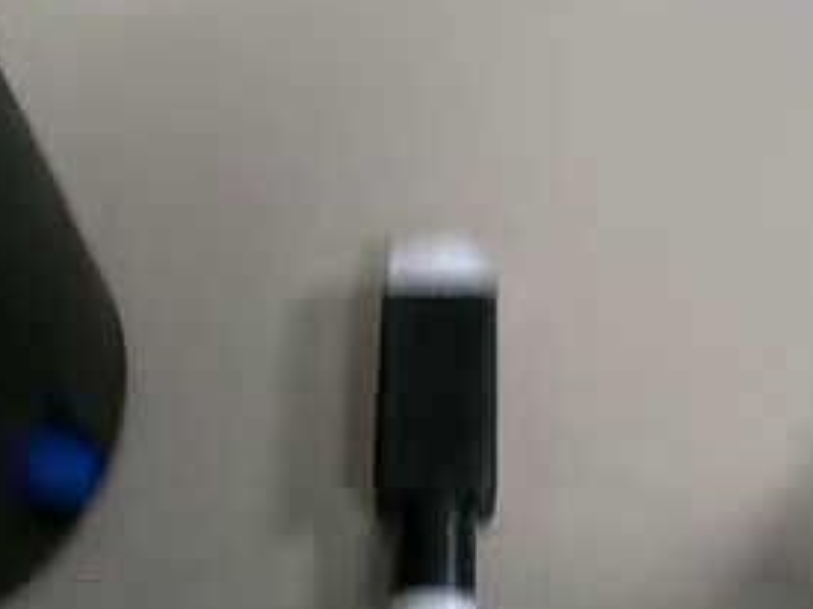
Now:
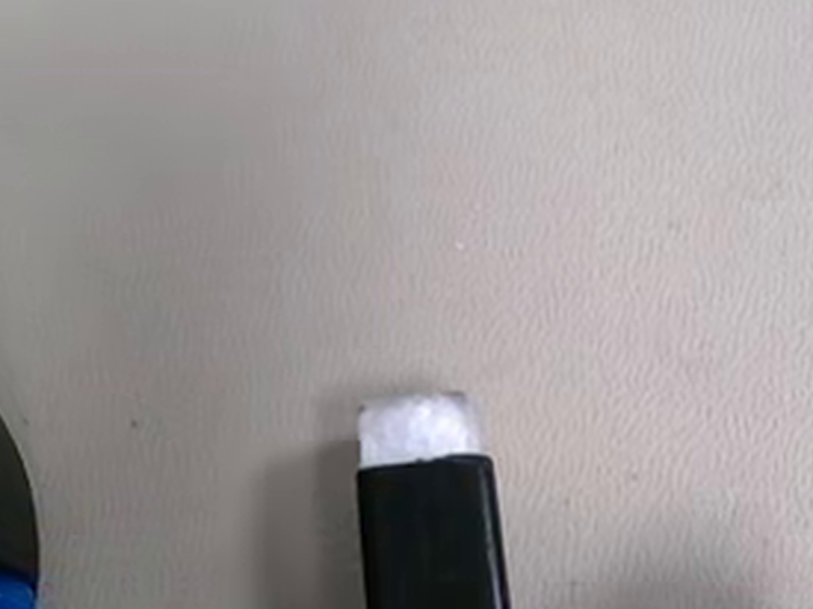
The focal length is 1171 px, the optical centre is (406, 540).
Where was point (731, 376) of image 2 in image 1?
[717, 259]
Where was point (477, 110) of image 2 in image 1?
[524, 33]
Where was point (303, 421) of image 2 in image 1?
[349, 263]
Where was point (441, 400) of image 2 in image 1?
[469, 244]
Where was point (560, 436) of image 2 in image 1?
[566, 293]
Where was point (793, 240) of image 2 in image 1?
[781, 157]
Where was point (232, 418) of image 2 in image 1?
[288, 257]
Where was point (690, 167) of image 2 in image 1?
[699, 92]
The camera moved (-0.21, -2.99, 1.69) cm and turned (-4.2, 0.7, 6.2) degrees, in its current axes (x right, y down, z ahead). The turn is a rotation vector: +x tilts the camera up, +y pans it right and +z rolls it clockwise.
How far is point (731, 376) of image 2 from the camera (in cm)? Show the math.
Match in image 1: (717, 259)
Lens distortion: small
With the camera's turn undone = (717, 259) rotated by (4.2, -0.7, -6.2) degrees = (671, 135)
Parallax in y = 135 - 376 = -241 px
Pixels from centre = 135 - 540 = -405 px
Depth = (focal length × move down - pixels from centre × move ahead) / parallax = (1171 × (-2.99) - (-405) × 1.69) / (-241) = (-3501.29 - (-684.45)) / (-241) = -2816.84 / (-241) = 11.7 cm
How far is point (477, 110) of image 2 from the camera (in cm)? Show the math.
Match in image 1: (524, 33)
Lens distortion: small
With the camera's turn undone = (524, 33) rotated by (4.2, -0.7, -6.2) degrees = (451, -81)
Parallax in y = -81 - 110 = -191 px
Pixels from centre = -81 - 540 = -621 px
Depth = (focal length × move down - pixels from centre × move ahead) / parallax = (1171 × (-2.99) - (-621) × 1.69) / (-191) = (-3501.29 - (-1049.49)) / (-191) = -2451.8 / (-191) = 12.8 cm
